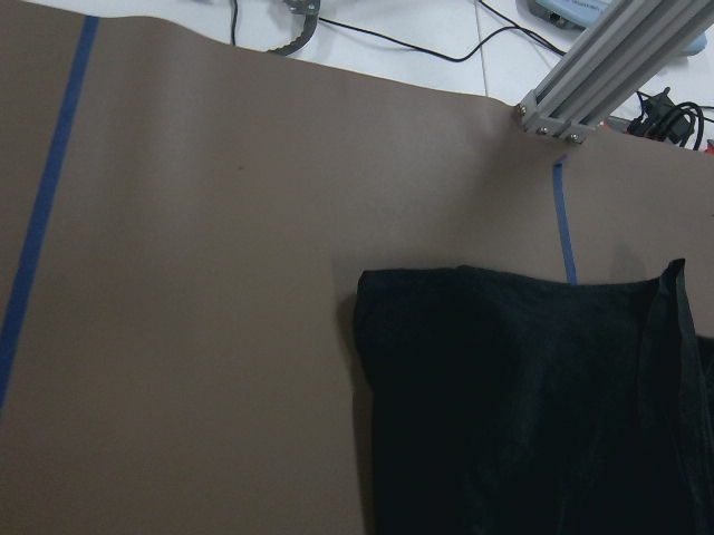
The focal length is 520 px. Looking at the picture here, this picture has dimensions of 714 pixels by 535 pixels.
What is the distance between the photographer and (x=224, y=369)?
0.327 meters

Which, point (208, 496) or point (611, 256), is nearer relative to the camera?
point (208, 496)

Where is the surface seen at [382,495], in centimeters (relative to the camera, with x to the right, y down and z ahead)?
(1.5, 14.0, 32.3)

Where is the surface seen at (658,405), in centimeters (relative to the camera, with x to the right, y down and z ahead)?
(23.6, 10.6, 40.6)

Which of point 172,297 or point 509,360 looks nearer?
point 172,297

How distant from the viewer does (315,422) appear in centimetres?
33.1

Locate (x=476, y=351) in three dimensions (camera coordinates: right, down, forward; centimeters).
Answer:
(8.8, 6.0, 38.1)

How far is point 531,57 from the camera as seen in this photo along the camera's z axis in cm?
69.0

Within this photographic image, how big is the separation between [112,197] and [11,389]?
0.433 feet

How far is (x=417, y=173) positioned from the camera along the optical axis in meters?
0.427

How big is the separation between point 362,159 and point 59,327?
24.3cm

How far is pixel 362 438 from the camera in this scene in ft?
1.103

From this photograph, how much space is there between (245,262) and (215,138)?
101 mm

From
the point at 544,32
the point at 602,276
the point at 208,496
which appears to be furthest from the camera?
the point at 544,32

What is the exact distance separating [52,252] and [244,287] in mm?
119

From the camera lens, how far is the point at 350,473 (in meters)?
0.326

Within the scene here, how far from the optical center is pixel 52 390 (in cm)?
29.5

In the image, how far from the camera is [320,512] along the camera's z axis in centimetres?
31.3

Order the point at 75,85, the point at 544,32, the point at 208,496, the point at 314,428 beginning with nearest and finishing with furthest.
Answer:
1. the point at 208,496
2. the point at 314,428
3. the point at 75,85
4. the point at 544,32

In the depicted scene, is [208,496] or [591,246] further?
[591,246]

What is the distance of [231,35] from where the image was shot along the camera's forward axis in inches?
21.95

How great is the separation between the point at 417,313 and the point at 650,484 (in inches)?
8.01

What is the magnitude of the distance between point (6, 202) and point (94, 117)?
8.3cm
